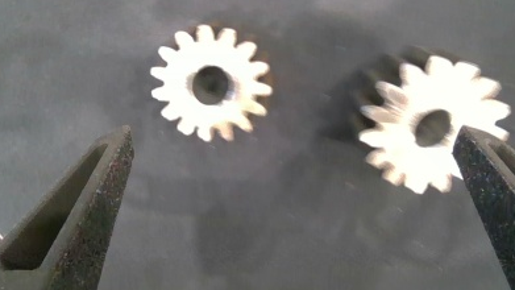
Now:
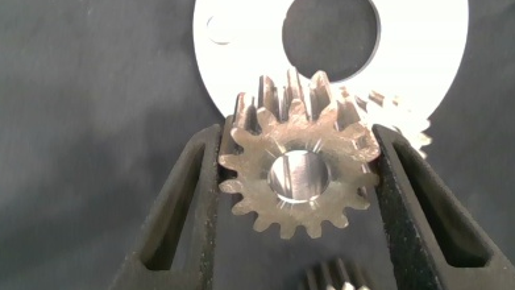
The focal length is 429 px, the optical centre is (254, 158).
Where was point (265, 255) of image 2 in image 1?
[300, 53]
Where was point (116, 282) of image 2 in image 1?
on the gripper
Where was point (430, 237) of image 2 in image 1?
on the gripper
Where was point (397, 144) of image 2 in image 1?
on the gripper
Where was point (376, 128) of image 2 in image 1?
on the gripper
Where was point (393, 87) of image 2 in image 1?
out of view
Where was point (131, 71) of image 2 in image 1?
out of view
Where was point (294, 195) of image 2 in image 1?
moved
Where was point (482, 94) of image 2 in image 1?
out of view
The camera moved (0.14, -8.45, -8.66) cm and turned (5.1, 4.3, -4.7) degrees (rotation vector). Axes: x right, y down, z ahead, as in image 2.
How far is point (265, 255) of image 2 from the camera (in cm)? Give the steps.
Same point in image 1: (300, 53)
Lens distortion: small
Without the rotation = (300, 53) rotated by (-5.1, -4.3, 4.7) degrees = (274, 96)
Shift in y = 96 - 255 = -159 px
Pixels from centre = 96 - 158 = -62 px
Depth = (focal length * move down - pixels from centre * move ahead) / shift = (429 * (-8.45) - (-62) * (-8.66)) / (-159) = (-3625.05 - 536.92) / (-159) = -4161.97 / (-159) = 26.2 cm
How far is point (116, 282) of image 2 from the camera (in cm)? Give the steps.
Same point in image 1: it moves with the camera, so can't triangulate
Depth ≈ 7.3 cm
